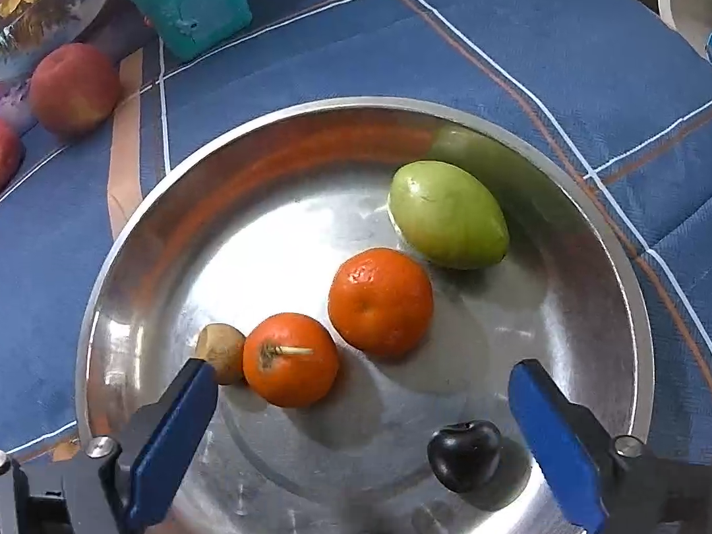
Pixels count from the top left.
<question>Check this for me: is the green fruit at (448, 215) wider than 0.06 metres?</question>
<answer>no</answer>
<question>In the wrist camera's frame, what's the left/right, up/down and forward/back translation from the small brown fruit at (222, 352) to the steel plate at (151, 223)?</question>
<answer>left 0.044 metres, up 0.053 metres, forward 0.023 metres</answer>
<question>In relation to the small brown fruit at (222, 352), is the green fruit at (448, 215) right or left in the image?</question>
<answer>right</answer>
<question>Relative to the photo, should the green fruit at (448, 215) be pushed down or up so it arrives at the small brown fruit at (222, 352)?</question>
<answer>down</answer>
